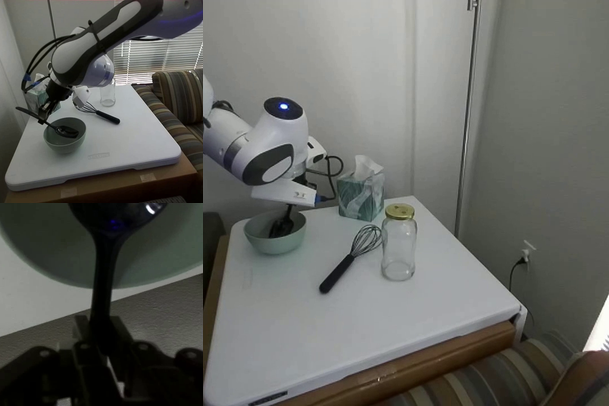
Tell me the distance between the surface at column 88, row 276 and the spoon at column 108, row 245. Give it in millimetres.
about 24 millimetres
Is the surface at column 24, row 316 or is the spoon at column 108, row 245 the farther one from the camera?
the surface at column 24, row 316
From this vantage point, how far off is the surface at column 157, row 232? Give it in millimetres.
about 181 millimetres
Is the distance from the camera to the surface at column 20, row 305 greater than the distance to the surface at column 88, row 276? True or false?
true
Depth of the surface at column 56, row 271 from the viewer? Give it in millimetres.
about 149 millimetres
How far into the scene is the surface at column 20, row 300, counting from the camera? Give it in millimetres.
about 268 millimetres
